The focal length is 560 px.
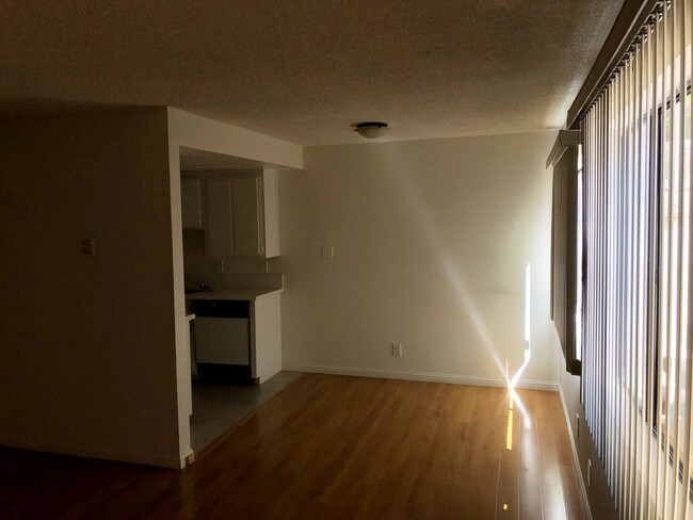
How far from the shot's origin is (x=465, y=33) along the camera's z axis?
2.15 meters

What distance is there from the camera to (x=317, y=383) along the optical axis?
5375 millimetres

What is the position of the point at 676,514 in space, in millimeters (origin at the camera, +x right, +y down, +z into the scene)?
(740, 570, 1265)

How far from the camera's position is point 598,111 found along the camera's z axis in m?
2.29

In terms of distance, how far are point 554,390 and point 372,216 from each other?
89.6 inches

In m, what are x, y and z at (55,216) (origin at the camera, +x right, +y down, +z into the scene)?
(-1.94, -0.29, 3.77)

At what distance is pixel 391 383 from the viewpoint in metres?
5.34

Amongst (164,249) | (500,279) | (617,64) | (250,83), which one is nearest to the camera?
(617,64)

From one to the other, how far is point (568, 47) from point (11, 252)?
369 centimetres

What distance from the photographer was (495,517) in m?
2.97

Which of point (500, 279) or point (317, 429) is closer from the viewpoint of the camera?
point (317, 429)

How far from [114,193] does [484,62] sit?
7.91 feet

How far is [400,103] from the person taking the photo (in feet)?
11.2

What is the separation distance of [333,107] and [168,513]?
8.28 ft

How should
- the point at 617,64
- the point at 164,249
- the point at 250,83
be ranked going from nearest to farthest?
the point at 617,64 < the point at 250,83 < the point at 164,249

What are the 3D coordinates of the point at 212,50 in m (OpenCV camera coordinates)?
(-0.54, -0.85, 2.29)

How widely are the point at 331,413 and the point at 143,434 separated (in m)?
1.49

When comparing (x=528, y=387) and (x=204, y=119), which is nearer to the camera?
(x=204, y=119)

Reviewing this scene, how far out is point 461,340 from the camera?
522 centimetres

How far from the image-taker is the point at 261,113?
3682 millimetres

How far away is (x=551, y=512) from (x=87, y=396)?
2.98 meters

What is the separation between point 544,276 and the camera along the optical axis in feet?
16.2

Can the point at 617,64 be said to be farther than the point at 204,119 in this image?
No
